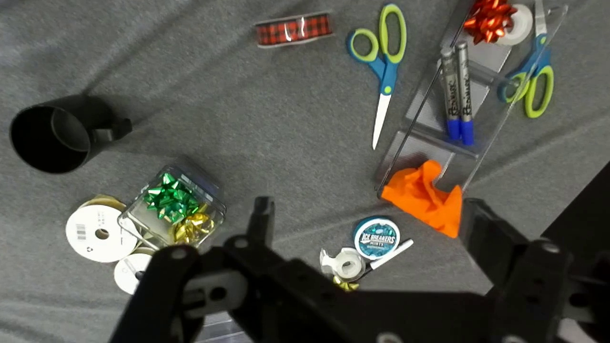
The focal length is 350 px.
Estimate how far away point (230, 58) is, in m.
0.48
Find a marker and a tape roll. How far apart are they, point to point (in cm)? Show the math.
Marker: at (467, 129), depth ≈ 52.2 cm
Tape roll: at (102, 242), depth ≈ 53.8 cm
Offset in the image plane ≈ 57.9 cm
Depth offset = 53.8 - 52.2 = 1.6 cm
Distance = √(offset in the image plane² + depth offset²) = √(57.9² + 1.6²) = 57.9 cm
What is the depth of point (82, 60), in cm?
46.2
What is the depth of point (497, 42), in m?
0.51
